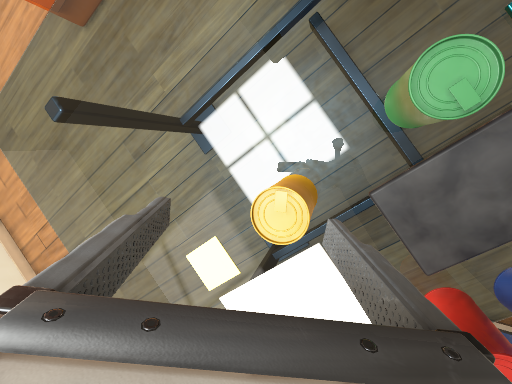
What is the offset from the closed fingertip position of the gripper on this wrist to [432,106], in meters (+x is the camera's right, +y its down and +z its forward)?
(0.162, -0.100, 0.013)

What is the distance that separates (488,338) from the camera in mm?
256

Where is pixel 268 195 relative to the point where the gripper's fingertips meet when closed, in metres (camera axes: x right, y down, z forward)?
(0.020, -0.021, 0.074)

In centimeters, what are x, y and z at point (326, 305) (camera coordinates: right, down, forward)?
(11.4, 18.4, 40.4)

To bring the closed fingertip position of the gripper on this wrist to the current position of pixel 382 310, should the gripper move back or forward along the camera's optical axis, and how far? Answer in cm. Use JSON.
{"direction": "back", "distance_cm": 8.6}

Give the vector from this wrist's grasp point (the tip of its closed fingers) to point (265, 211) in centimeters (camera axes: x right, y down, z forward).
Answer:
(1.7, -0.2, 7.9)

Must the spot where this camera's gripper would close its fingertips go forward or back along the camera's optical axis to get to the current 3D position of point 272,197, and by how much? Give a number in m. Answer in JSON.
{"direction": "forward", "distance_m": 0.074}

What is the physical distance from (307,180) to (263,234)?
0.120 m

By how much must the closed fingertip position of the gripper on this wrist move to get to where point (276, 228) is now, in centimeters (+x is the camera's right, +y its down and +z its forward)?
(2.9, 1.7, 7.9)

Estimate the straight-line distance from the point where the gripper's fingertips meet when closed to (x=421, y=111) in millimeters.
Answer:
181

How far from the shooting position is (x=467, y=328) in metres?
0.274

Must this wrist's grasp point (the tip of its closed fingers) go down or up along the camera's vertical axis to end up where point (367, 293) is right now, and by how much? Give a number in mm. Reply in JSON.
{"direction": "down", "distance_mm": 30}

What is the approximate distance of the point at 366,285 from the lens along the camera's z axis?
137 millimetres

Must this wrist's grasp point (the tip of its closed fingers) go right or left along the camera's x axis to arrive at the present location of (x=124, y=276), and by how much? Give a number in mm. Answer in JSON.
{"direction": "left", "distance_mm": 63}

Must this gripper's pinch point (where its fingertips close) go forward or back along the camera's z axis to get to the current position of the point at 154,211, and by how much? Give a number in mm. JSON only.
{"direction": "back", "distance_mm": 40}

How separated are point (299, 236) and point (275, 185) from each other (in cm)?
6.4

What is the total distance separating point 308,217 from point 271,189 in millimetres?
51

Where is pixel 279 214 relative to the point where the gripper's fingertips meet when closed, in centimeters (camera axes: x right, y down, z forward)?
(3.2, 0.1, 7.5)

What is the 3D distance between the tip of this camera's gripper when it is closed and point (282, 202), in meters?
0.079

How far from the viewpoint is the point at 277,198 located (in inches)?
10.90
